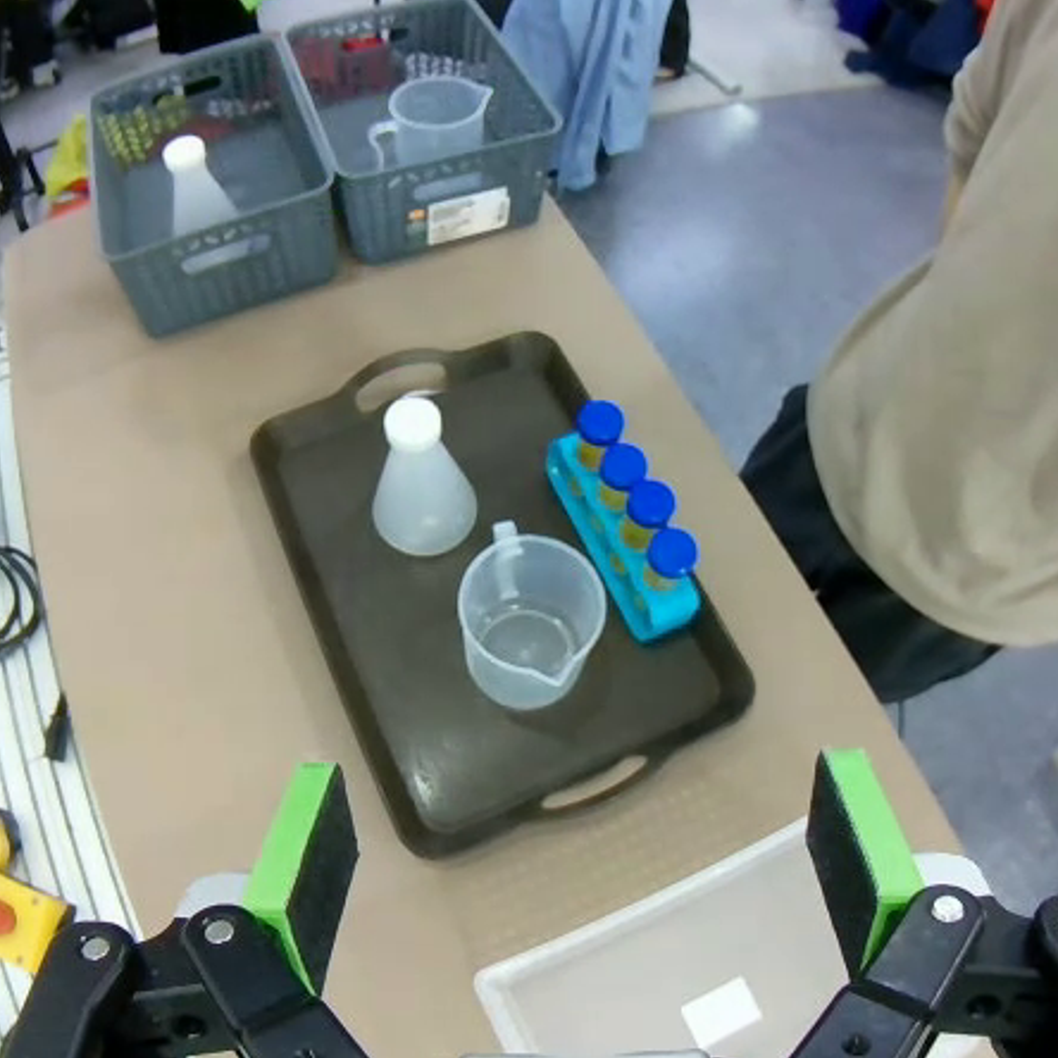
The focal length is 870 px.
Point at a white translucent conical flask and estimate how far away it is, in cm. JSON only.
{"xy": [427, 501], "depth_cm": 62.7}
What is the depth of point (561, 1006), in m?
0.548
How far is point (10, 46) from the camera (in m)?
2.056
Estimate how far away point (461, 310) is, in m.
0.810
